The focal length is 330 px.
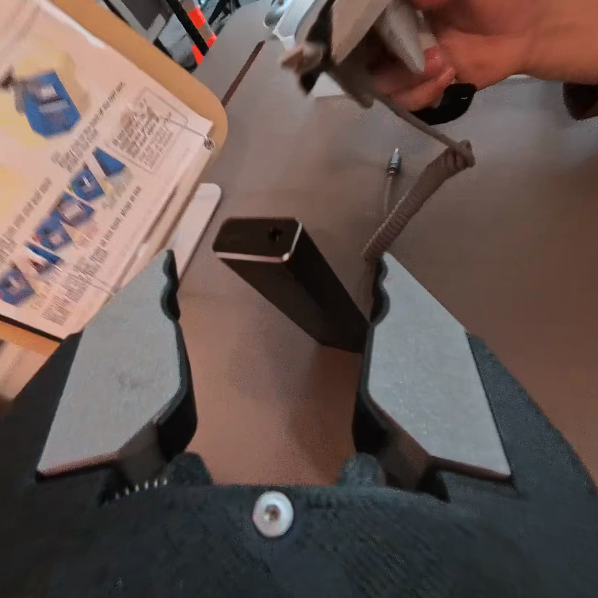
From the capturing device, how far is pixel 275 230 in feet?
0.543

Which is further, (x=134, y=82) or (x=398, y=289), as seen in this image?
(x=134, y=82)

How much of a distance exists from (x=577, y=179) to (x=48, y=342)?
0.473 meters

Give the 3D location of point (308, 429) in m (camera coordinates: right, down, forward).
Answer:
(0.007, 0.107, 0.287)

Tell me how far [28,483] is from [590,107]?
1.204 feet

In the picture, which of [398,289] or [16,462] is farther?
[398,289]

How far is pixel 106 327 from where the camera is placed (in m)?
0.087

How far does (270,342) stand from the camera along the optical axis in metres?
0.334

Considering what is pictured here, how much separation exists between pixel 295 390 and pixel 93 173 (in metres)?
0.288

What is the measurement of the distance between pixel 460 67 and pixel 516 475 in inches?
10.31

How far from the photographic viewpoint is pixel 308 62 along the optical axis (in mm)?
140

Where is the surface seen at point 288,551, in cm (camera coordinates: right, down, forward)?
(-0.2, 3.4, 4.8)

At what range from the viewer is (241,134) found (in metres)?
0.504

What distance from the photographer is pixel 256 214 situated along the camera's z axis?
1.372ft

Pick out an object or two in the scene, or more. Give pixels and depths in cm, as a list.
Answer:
- loose connector [394, 162]: 35.0 cm
- wooden board [200, 95]: 37.7 cm
- black hub [279, 266]: 16.1 cm

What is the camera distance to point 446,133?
0.348 metres

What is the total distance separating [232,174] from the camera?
473 millimetres

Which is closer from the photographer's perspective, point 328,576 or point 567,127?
point 328,576
